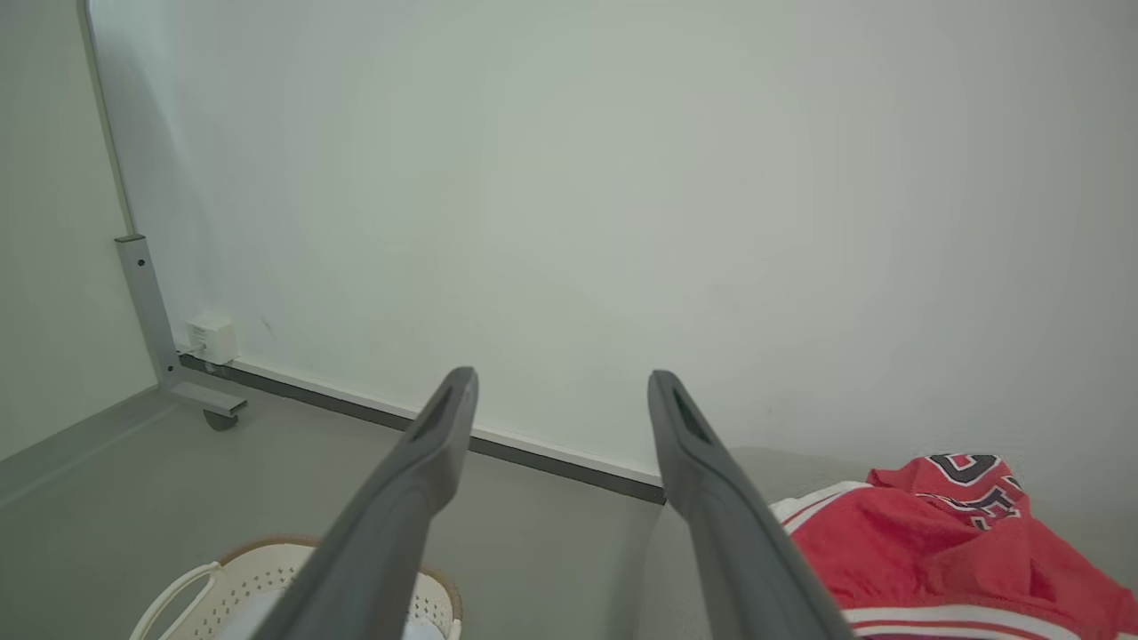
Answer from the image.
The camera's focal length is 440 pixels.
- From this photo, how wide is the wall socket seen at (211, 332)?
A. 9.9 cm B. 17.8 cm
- A.
